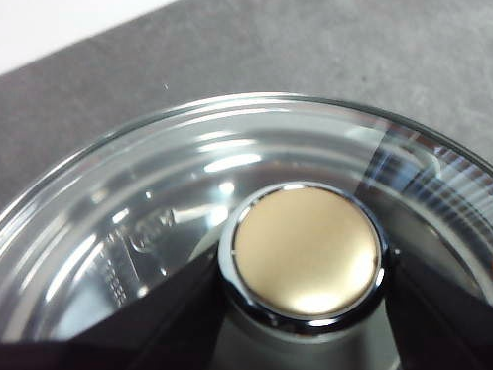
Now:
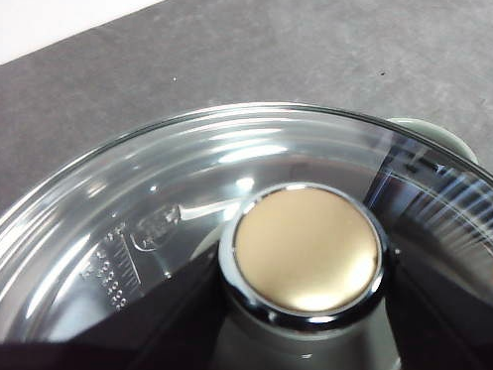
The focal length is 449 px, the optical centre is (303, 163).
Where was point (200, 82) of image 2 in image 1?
[191, 90]
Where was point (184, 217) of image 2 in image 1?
[177, 220]
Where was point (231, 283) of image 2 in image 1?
moved
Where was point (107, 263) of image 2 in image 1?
[109, 262]
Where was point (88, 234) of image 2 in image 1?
[92, 235]
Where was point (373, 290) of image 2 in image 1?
moved
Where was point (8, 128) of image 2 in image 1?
[9, 137]
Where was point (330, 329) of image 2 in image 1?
moved
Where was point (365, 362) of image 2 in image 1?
moved
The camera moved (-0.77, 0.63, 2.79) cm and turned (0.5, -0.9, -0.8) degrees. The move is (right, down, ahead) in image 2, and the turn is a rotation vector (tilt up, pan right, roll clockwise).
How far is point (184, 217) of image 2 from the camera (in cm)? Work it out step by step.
In image 1: (177, 220)
Lens distortion: small
With the camera's turn undone = (177, 220) rotated by (-0.5, 0.9, 0.8) degrees = (184, 222)
Shift in y = 222 - 217 = 5 px, too small to triangulate
Estimated depth ≈ 18.8 cm
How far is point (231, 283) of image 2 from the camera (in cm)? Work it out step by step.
In image 1: it moved, so can't triangulate
Estimated depth ≈ 10.4 cm
